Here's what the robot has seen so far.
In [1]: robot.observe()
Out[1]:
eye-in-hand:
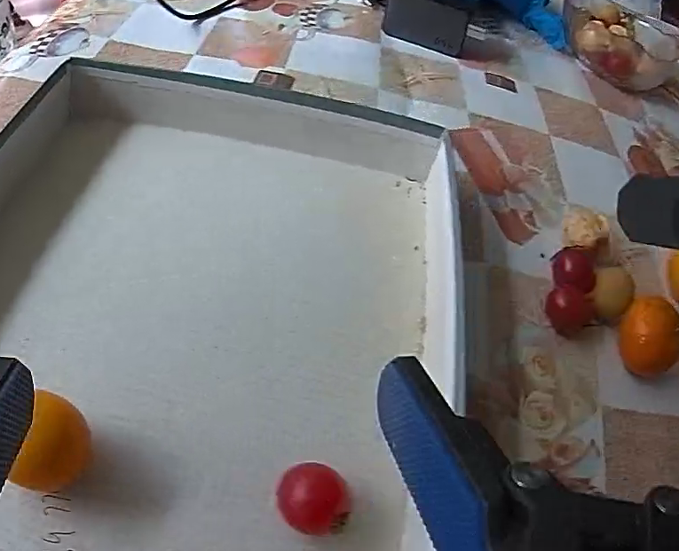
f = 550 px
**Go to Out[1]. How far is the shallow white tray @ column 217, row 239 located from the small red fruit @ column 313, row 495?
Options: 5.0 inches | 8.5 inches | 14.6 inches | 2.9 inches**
5.0 inches

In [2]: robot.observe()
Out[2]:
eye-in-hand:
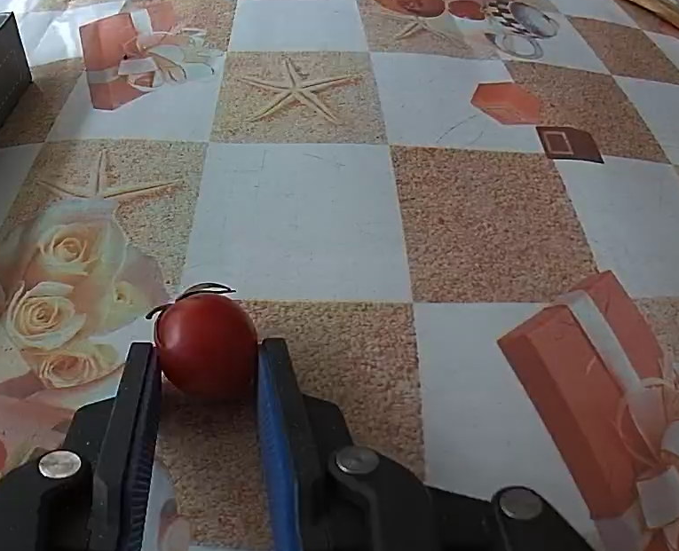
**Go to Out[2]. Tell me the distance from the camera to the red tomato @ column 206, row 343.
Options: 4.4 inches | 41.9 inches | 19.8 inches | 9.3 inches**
4.4 inches

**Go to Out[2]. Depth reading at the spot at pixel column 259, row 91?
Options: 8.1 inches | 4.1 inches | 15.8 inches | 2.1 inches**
8.1 inches

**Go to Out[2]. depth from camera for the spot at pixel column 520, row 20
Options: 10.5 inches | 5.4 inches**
10.5 inches

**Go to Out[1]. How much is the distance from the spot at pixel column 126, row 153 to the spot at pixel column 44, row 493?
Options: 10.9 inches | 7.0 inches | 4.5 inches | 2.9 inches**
7.0 inches

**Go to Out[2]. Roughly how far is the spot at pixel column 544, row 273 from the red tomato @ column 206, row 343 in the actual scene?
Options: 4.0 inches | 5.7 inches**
4.0 inches

